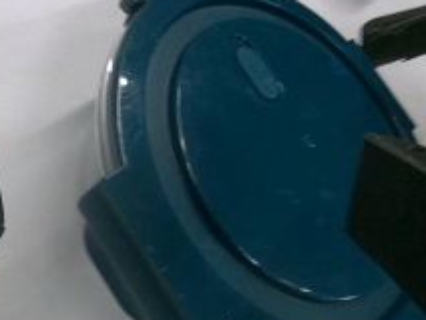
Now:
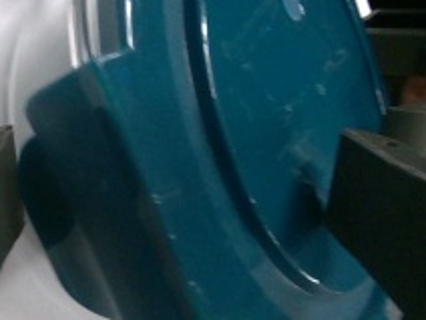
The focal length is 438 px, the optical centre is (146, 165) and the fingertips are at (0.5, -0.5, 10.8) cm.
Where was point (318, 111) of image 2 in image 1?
[310, 161]
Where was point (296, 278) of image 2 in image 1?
[285, 289]
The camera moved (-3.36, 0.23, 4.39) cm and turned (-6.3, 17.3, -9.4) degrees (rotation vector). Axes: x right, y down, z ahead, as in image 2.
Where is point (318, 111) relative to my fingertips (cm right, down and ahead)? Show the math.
Match in image 1: (310, 161)
Lens distortion: small
Corrected for the turn = (310, 161) rotated by (6.3, -17.3, 9.4) degrees = (174, 129)
Disparity in x = 174 - 318 = -144 px
Pixels from centre = 174 - 146 = 28 px
Depth = (focal length · move right - pixels from centre · move ahead) / disparity = (438 · (-3.36) - 28 · 4.39) / (-144) = (-1471.68 - 122.92) / (-144) = -1594.6 / (-144) = 11.1 cm
Right of the camera = (x - centre x) · depth / focal length = (318 - 146) · 11.1 / 438 = 4.4 cm
Down from the camera = (y - centre y) · depth / focal length = (111 - 165) · 11.1 / 438 = -1.4 cm
Offset = (right, down, depth) - fingertips = (4.4, -1.4, 11.1) - (0.5, -0.5, 10.8) = (3.9, -0.9, 0.3) cm
Would the fingertips close on that exact spot? maybe
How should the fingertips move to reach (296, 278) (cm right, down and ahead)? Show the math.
Match in image 1: (285, 289)
Lens distortion: small
Corrected for the turn = (285, 289) rotated by (6.3, -17.3, 9.4) degrees = (131, 243)
Disparity in x = 131 - 296 = -165 px
Pixels from centre = 131 - 146 = -15 px
Depth = (focal length · move right - pixels from centre · move ahead) / disparity = (438 · (-3.36) - (-15) · 4.39) / (-165) = (-1471.68 - (-65.85)) / (-165) = -1405.83 / (-165) = 8.5 cm
Right of the camera = (x - centre x) · depth / focal length = (296 - 146) · 8.5 / 438 = 2.9 cm
Down from the camera = (y - centre y) · depth / focal length = (278 - 165) · 8.5 / 438 = 2.2 cm
Offset = (right, down, depth) - fingertips = (2.9, 2.2, 8.5) - (0.5, -0.5, 10.8) = (2.4, 2.7, -2.3) cm
Would the fingertips close on that exact spot? no
